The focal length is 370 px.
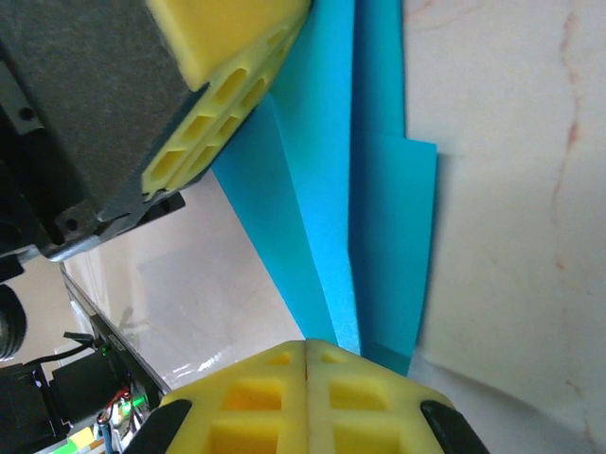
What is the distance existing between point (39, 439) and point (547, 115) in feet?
1.453

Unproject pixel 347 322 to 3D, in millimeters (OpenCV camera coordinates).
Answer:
(13, 26, 102)

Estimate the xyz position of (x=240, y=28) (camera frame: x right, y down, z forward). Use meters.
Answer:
(-0.012, -0.039, 0.073)

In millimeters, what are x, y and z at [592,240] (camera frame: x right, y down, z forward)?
(49, 2, 62)

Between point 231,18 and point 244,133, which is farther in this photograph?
point 244,133

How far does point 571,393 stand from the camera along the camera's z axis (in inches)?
2.81

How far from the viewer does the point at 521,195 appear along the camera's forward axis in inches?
2.69

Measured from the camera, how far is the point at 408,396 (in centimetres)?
6.5

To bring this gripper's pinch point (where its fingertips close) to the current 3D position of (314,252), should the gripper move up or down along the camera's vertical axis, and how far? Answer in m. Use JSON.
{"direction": "up", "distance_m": 0.026}

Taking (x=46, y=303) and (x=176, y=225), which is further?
(x=46, y=303)

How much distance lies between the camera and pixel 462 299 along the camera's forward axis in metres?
0.083

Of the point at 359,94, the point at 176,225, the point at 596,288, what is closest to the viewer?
the point at 596,288

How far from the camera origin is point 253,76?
0.090 metres

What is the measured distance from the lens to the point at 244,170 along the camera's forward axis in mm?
128

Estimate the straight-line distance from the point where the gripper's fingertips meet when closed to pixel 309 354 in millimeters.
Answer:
13

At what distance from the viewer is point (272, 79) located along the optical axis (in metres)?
0.103

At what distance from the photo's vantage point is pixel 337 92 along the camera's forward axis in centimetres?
8.8

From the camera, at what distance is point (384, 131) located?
3.34 inches

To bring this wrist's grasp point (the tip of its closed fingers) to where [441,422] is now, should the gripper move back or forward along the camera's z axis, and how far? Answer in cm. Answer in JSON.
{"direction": "back", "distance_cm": 3.6}

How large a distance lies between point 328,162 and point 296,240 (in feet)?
0.102

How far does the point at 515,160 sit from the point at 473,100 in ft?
0.045

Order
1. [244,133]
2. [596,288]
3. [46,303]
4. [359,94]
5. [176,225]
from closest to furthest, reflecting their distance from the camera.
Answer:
[596,288]
[359,94]
[244,133]
[176,225]
[46,303]

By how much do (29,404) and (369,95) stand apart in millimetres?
420

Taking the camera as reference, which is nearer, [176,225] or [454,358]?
[454,358]

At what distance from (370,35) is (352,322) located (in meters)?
0.070

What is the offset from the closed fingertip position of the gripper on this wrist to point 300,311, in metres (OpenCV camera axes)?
(-0.002, -0.006, 0.029)

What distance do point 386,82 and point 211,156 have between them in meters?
0.055
